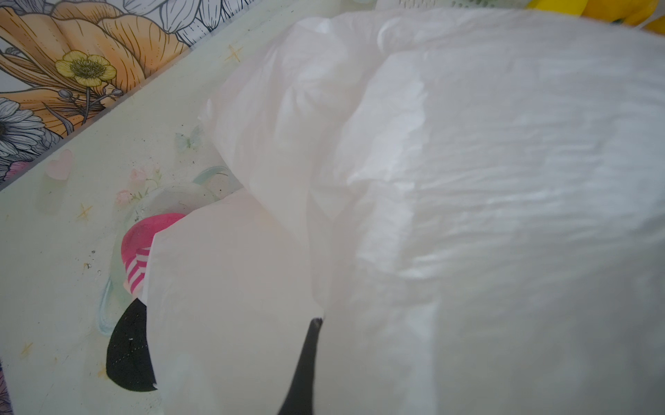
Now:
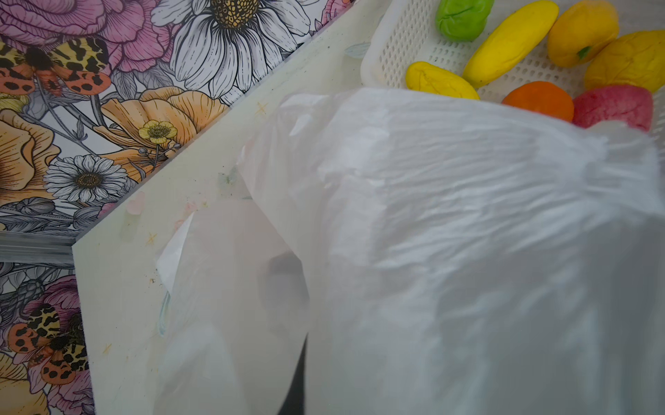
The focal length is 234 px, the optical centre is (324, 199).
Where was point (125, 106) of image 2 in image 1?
[29, 23]
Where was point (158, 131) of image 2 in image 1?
[86, 68]
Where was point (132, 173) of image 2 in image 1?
[52, 124]
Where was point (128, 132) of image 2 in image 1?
[38, 64]
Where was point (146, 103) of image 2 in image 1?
[64, 23]
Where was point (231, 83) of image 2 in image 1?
[192, 14]
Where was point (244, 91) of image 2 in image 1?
[210, 29]
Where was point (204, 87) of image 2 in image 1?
[153, 13]
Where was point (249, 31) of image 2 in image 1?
out of view
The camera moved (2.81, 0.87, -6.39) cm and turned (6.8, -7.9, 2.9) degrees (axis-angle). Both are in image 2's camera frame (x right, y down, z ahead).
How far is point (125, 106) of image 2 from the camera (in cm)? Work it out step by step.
Match in image 1: (29, 23)
Lens distortion: small, but non-square pixels can throw off triangulation
Estimated depth: about 41.7 cm
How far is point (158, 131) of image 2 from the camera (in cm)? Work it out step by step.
Match in image 1: (86, 68)
Lens distortion: small, but non-square pixels can throw off triangulation
Estimated depth: about 48.4 cm
